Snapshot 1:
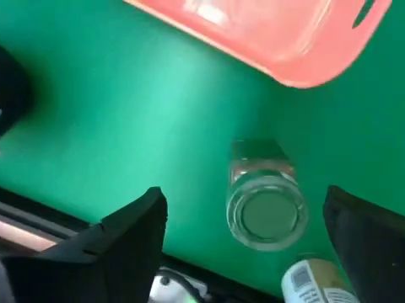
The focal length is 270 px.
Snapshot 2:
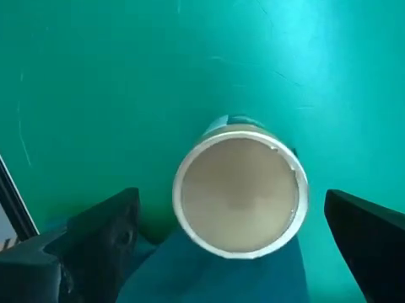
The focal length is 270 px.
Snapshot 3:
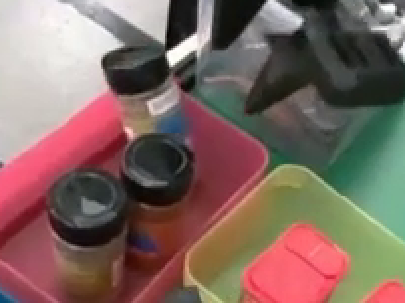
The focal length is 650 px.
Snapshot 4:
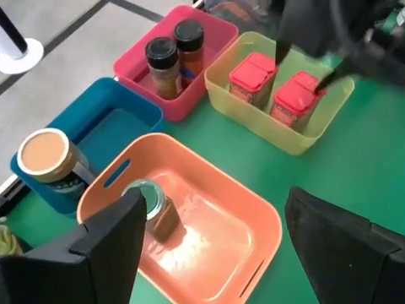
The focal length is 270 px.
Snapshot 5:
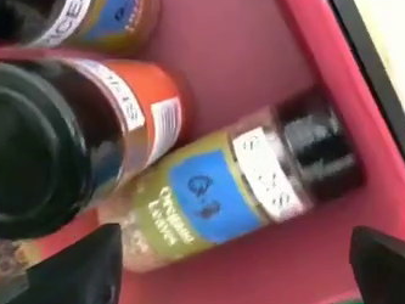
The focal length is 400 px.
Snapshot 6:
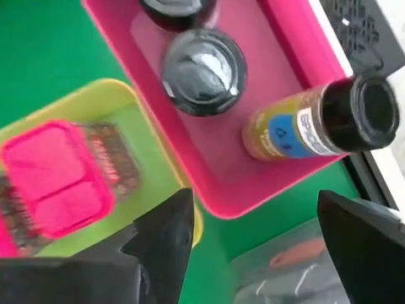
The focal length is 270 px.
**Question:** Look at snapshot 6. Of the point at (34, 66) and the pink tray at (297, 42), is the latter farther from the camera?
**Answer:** No.

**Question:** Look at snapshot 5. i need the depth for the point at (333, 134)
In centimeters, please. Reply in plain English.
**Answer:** The distance between the lens and the point at (333, 134) is 14.5 cm.

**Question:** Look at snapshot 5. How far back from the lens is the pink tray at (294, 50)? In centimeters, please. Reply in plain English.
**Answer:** The depth of the pink tray at (294, 50) is 17.1 cm.

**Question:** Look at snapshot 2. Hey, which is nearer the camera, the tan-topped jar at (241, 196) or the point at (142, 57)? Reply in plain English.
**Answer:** The tan-topped jar at (241, 196) and the point at (142, 57) differ in depth, and the closer of them is the tan-topped jar at (241, 196).

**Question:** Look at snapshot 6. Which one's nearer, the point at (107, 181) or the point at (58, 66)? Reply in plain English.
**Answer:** Of the point at (107, 181) and the point at (58, 66), the one in front from the camera's view is the point at (107, 181).

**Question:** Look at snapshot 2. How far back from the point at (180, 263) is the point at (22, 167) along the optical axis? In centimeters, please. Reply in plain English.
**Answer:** Taking the point at (180, 263) as the reference, the point at (22, 167) is farther away by 4.5 cm.

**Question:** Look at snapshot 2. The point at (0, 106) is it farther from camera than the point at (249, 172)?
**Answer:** Yes.

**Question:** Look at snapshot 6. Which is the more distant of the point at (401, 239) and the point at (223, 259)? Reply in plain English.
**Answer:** Of the point at (401, 239) and the point at (223, 259), the camera is farther from the point at (223, 259).

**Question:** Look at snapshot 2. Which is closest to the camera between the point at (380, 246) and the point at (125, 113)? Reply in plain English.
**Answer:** Of the point at (380, 246) and the point at (125, 113), the camera is closer to the point at (380, 246).

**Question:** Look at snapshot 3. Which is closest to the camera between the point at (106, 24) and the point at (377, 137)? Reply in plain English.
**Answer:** When the point at (106, 24) and the point at (377, 137) are compared by distance to the camera, the closer is the point at (377, 137).

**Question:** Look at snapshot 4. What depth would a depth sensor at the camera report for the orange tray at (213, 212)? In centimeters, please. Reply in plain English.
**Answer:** By my estimate, the orange tray at (213, 212) is 37.3 cm from the camera.

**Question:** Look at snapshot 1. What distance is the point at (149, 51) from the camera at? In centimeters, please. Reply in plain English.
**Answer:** From where the picture was taken, the point at (149, 51) is about 22.5 cm away.

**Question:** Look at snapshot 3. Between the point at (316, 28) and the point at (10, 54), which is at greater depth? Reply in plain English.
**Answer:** Between the point at (316, 28) and the point at (10, 54), the object deeper in the scene is the point at (10, 54).

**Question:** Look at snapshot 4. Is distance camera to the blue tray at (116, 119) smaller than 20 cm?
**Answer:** No.

